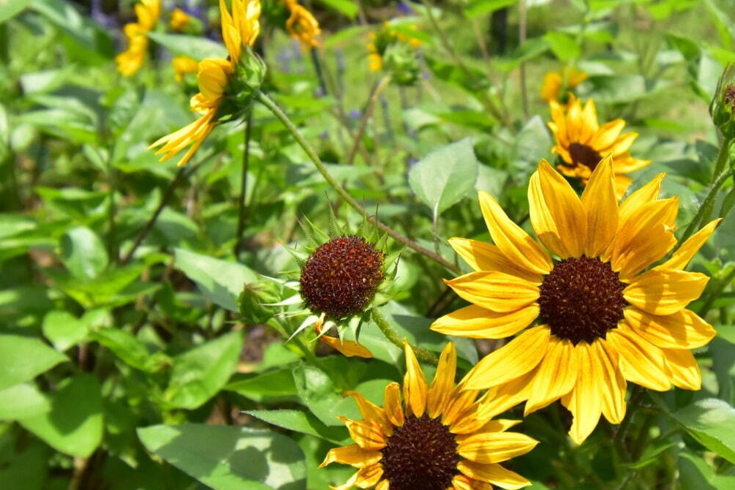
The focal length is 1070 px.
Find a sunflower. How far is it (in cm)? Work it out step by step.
Position in the image: (580, 300)
Endpoints: (464, 381), (716, 221)
Apparent size = √((716 − 464)² + (381 − 221)²) = 299 px
Actual size ≈ 9.2 cm
Depth = focal length × actual size ÷ apparent size = 1070 × 9.2 ÷ 299 = 32.9 cm
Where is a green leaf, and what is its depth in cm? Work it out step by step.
Position in the image: (233, 459)
Endpoints: (137, 433), (303, 479)
Apparent size = √((303 − 137)² + (479 − 433)²) = 172 px
Actual size ≈ 6.0 cm
Depth = focal length × actual size ÷ apparent size = 1070 × 6.0 ÷ 172 = 37.3 cm
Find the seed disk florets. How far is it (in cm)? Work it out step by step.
Position in the image: (341, 277)
Endpoints: (308, 306), (374, 246)
Apparent size = √((374 − 308)² + (306 − 246)²) = 89 px
Actual size ≈ 2.8 cm
Depth = focal length × actual size ÷ apparent size = 1070 × 2.8 ÷ 89 = 33.7 cm
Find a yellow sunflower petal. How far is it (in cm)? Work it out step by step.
Position in the image: (484, 322)
Endpoints: (429, 326), (536, 317)
Apparent size = √((536 − 429)² + (326 − 317)²) = 107 px
Actual size ≈ 3.3 cm
Depth = focal length × actual size ÷ apparent size = 1070 × 3.3 ÷ 107 = 33.0 cm
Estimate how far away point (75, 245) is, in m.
0.465
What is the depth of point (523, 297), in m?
0.336
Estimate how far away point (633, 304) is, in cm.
33.2
